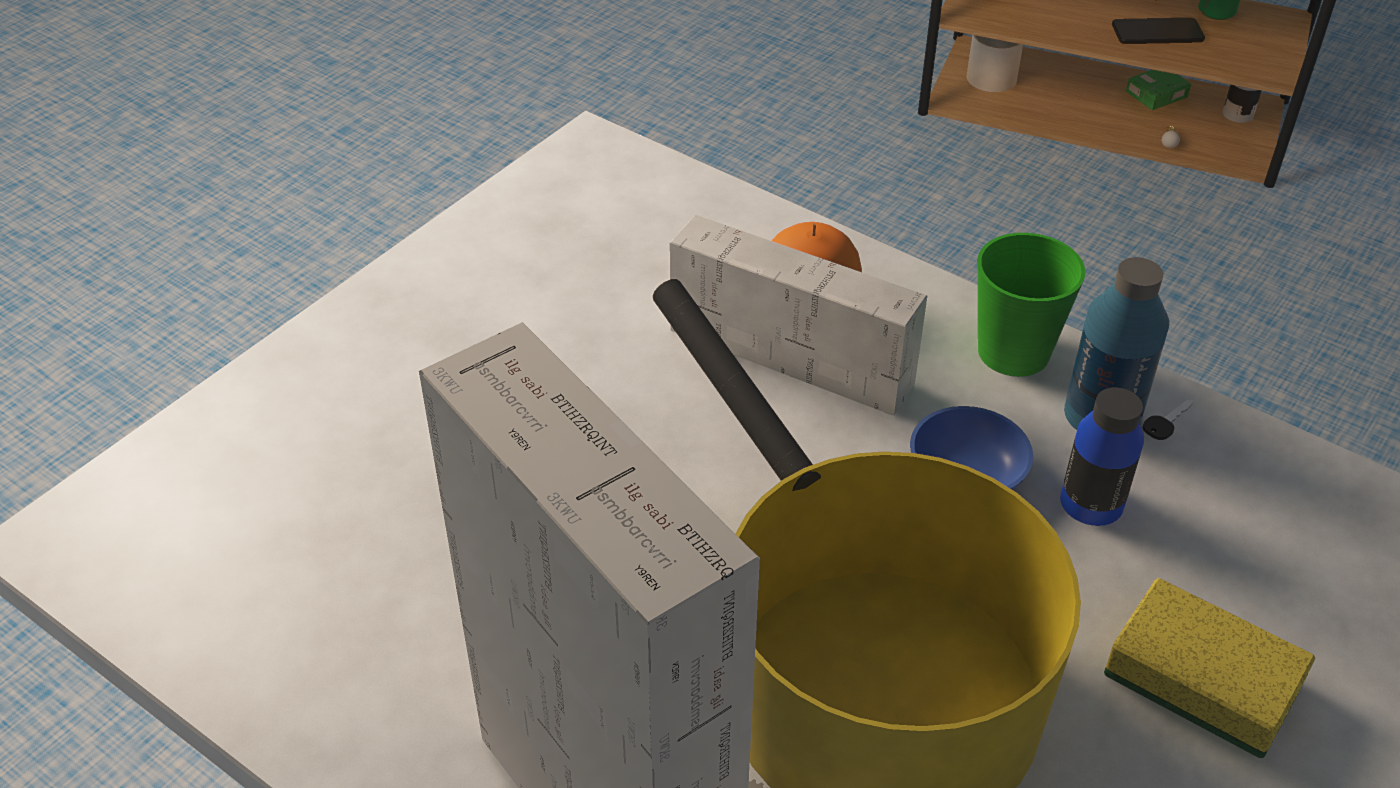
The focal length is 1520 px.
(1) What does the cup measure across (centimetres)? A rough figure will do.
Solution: I'd estimate 7 cm.
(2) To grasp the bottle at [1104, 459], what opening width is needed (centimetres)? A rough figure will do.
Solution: I'd say 4 cm.
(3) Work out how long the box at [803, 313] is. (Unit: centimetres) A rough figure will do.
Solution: Probably 19 cm.
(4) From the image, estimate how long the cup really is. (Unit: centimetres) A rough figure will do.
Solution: Roughly 11 cm at its longest.
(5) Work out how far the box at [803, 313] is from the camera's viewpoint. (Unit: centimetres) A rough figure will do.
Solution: The box at [803, 313] sits about 110 cm away.
